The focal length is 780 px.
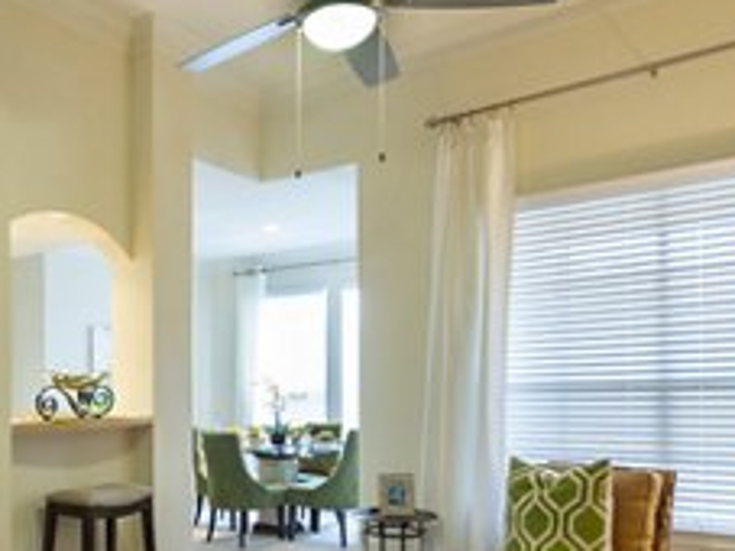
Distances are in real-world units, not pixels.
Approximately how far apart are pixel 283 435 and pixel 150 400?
3.37 metres

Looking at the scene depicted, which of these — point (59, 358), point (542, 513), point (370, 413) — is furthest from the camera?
point (59, 358)

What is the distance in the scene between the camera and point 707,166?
13.8ft

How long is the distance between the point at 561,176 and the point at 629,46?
2.17ft

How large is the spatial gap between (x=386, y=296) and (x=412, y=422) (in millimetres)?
768

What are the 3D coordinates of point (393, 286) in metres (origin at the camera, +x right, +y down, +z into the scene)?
(0.10, 0.10, 4.84)

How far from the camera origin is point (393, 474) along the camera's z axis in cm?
444

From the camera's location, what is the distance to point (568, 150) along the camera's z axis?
4.52 m

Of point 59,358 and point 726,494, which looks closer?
point 726,494

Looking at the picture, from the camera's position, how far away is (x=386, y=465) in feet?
15.3

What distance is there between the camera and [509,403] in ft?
14.7

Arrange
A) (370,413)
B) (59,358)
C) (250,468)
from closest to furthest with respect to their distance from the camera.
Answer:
(370,413), (250,468), (59,358)

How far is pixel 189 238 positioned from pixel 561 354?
213 centimetres

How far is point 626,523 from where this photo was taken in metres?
3.63

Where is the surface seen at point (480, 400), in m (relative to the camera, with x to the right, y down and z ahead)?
(0.56, 0.69, 4.34)

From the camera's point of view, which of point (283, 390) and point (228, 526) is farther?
point (283, 390)

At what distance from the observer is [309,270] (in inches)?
355

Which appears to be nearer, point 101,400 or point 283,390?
point 101,400

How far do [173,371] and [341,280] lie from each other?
4.69m

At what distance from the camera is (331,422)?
8.40 meters

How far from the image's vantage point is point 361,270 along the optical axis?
4940 mm

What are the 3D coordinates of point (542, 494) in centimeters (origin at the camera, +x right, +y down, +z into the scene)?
(75, 100, 364)

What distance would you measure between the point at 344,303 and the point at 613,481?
5289 millimetres
